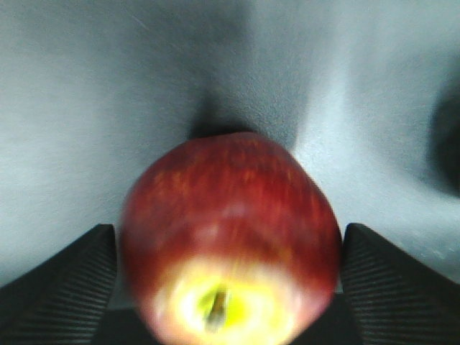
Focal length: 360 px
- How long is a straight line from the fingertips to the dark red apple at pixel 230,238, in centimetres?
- I estimate 2.6 centimetres.
